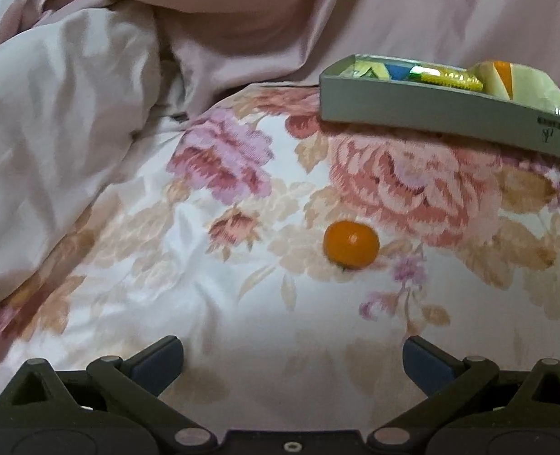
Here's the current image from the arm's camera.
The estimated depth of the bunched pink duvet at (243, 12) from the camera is 35.3 cm.
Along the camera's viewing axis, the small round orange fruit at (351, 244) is 21.3 cm out.
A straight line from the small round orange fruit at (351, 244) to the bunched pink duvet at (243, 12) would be 32.1 cm long.
